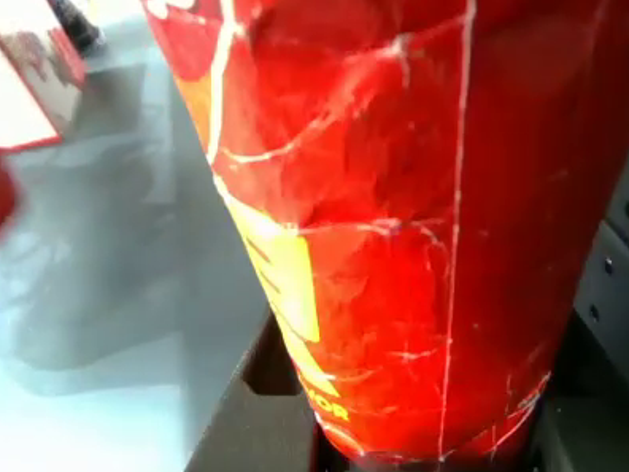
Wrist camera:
Question: Determine whether the spot at (183, 350) or the spot at (38, 119) is closer to the camera.
Answer: the spot at (183, 350)

Question: Determine whether the spot at (77, 328) or the spot at (628, 326) is closer to the camera.
Answer: the spot at (628, 326)

Question: Determine whether the spot at (221, 285) or the spot at (196, 205) is closer to the camera.
Answer: the spot at (221, 285)

Question: Say the depth of the spot at (29, 288). [inches]
Answer: 11.2 in

Question: Between the spot at (196, 205) and the spot at (183, 350), what's the distance? [inches]
Answer: 3.9 in

